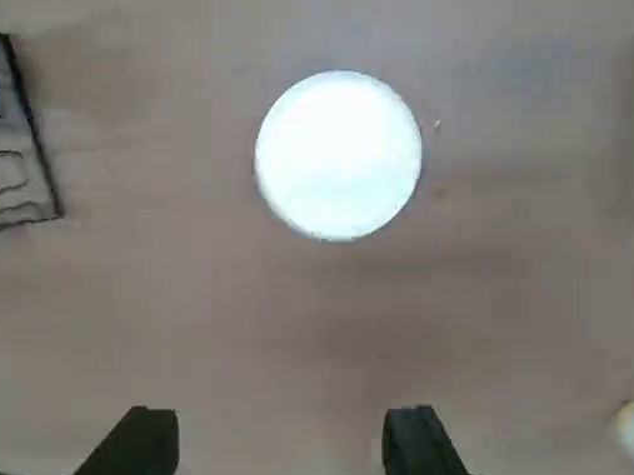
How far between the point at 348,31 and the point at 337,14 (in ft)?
0.070

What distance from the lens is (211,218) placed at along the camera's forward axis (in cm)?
60.9

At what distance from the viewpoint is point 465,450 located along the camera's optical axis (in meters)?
0.655

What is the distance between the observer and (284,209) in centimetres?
57.3

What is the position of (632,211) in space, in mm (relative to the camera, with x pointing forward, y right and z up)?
(539, 351, 28)

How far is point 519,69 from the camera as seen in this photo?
20.31 inches

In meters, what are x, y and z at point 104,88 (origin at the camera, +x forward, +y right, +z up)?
(0.582, -0.253, 0.177)

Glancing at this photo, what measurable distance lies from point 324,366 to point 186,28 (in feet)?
1.470

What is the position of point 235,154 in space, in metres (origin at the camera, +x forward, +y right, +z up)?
(0.582, -0.097, 0.098)

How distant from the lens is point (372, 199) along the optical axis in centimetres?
56.5

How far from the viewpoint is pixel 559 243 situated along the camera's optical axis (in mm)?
559

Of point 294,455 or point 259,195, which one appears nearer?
point 259,195

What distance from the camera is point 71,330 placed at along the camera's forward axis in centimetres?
68.8

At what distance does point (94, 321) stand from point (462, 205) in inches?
20.55

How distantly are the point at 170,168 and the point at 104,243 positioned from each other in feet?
0.475

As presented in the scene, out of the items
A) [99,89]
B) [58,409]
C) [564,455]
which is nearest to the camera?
[99,89]

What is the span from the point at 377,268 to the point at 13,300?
52.4 centimetres

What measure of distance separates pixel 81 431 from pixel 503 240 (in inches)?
26.96

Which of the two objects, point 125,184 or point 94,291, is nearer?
point 125,184

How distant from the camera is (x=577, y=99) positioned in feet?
1.692

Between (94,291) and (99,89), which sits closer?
(99,89)

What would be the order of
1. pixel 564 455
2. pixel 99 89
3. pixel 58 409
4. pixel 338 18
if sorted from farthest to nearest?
pixel 58 409 > pixel 564 455 > pixel 99 89 > pixel 338 18

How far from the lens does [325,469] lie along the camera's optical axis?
2.282 feet
